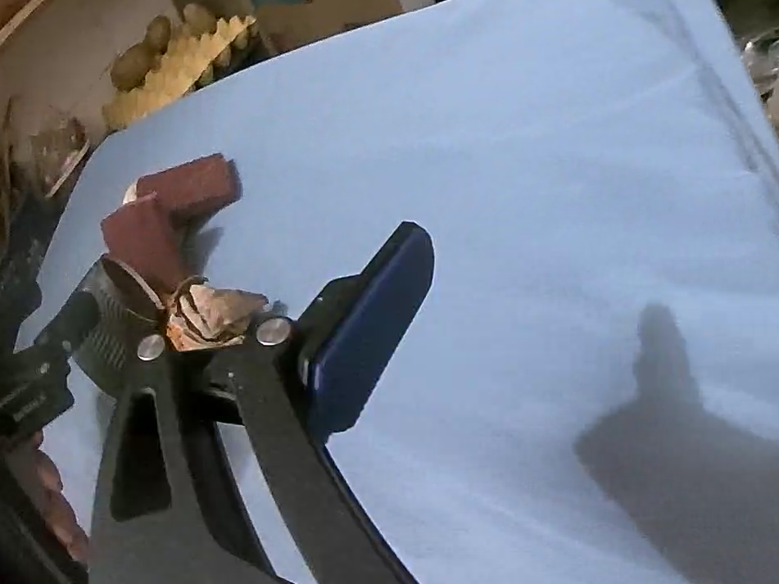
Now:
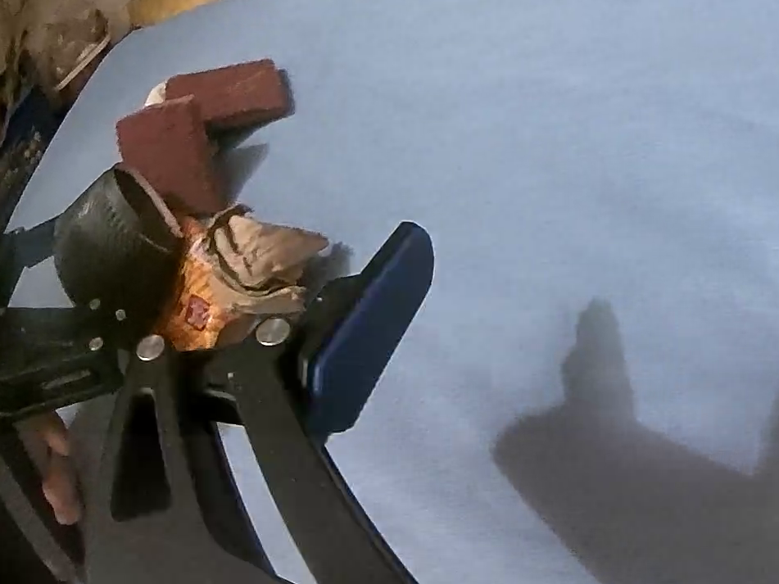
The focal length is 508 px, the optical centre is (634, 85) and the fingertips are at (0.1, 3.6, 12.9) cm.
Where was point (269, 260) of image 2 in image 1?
[220, 316]
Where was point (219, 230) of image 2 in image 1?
[183, 297]
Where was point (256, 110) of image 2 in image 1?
[211, 198]
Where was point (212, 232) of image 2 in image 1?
[178, 299]
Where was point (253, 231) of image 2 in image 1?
[207, 295]
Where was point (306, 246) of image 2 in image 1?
[247, 304]
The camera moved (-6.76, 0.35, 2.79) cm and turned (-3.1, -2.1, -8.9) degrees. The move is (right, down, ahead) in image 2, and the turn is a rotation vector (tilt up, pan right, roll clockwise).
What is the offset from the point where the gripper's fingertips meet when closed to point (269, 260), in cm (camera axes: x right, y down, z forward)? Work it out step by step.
Same point in image 1: (220, 316)
Lens distortion: too large to triangulate
Estimated depth ~ 14.5 cm
Right of the camera ~ -13.7 cm
Down from the camera ~ 6.5 cm
From the fingertips = (right, down, depth) - fingertips = (-13.7, 6.5, 14.5) - (0.1, 3.6, 12.9) = (-13.8, 2.9, 1.6) cm
Is that point where the fingertips would close? no
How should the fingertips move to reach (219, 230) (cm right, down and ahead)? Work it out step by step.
Same point in image 1: (183, 297)
Lens distortion: too large to triangulate
Estimated depth ~ 14.3 cm
Right of the camera ~ -16.3 cm
Down from the camera ~ 5.7 cm
From the fingertips = (right, down, depth) - fingertips = (-16.3, 5.7, 14.3) - (0.1, 3.6, 12.9) = (-16.4, 2.1, 1.4) cm
Is that point where the fingertips would close? no
